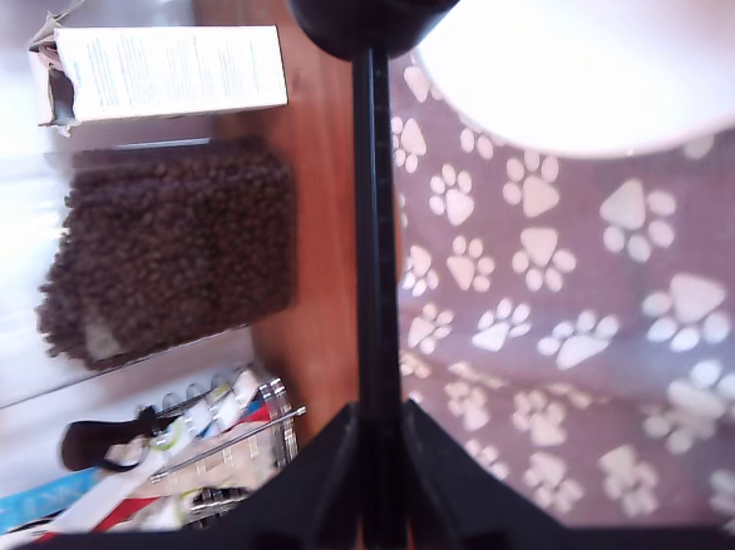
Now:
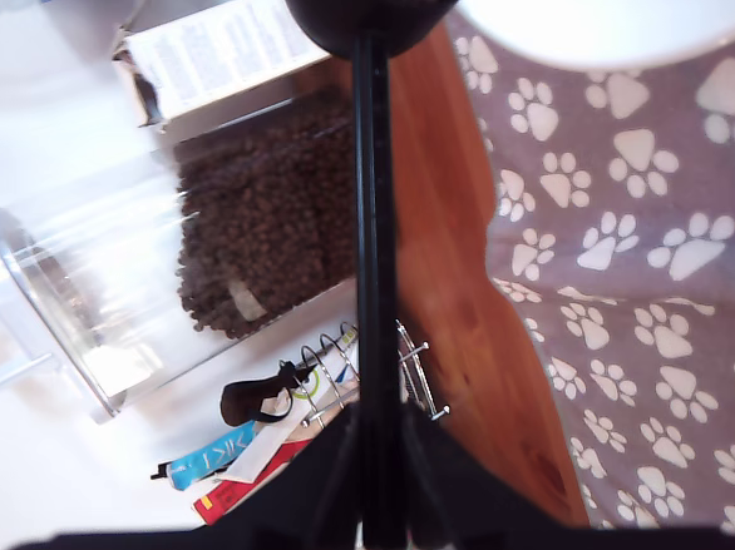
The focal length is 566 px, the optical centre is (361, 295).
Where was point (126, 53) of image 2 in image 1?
[48, 46]
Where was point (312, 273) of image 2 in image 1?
[198, 315]
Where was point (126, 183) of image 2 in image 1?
[6, 181]
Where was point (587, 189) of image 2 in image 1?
[489, 276]
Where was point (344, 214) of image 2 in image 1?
[244, 261]
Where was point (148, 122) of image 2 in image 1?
[52, 122]
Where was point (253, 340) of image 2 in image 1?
[113, 377]
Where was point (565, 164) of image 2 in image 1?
[472, 249]
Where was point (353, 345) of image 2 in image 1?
[223, 399]
